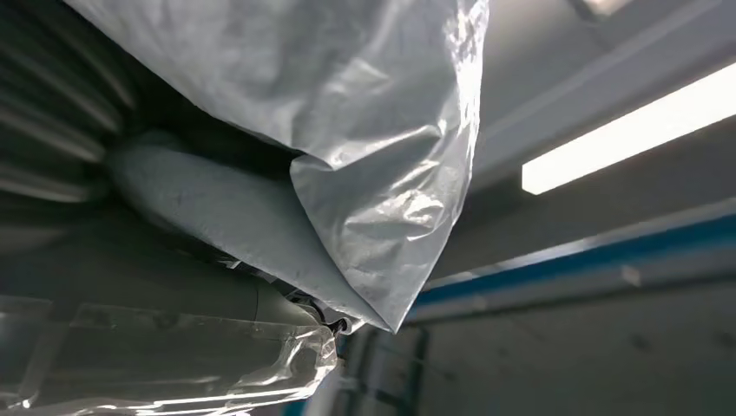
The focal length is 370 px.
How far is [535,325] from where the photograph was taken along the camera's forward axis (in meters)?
2.27

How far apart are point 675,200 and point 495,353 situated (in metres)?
1.36

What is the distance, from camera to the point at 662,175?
2155mm

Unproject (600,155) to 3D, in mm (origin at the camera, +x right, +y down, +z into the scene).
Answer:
(993, -244, 1577)

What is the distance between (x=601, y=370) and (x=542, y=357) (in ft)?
1.07

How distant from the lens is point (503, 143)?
8.829 ft

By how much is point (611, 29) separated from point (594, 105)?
0.43 m

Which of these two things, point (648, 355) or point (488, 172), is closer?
point (648, 355)

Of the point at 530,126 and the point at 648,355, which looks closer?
the point at 648,355

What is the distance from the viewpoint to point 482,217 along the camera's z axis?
3203 millimetres

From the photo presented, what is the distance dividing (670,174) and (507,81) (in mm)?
1114

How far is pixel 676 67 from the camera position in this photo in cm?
197.2

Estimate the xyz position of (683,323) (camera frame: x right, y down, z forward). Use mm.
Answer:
(1449, 508, 1691)

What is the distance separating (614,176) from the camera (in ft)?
7.92

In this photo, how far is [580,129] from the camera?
95.17 inches

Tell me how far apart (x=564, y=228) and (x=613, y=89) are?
0.92 meters

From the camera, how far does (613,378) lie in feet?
5.90

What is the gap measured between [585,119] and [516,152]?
19.39 inches

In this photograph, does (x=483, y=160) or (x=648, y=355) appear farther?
(x=483, y=160)

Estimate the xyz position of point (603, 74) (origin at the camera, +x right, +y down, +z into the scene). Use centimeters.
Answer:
(134.9, -79.2, 210.7)

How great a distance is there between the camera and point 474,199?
3.10 metres
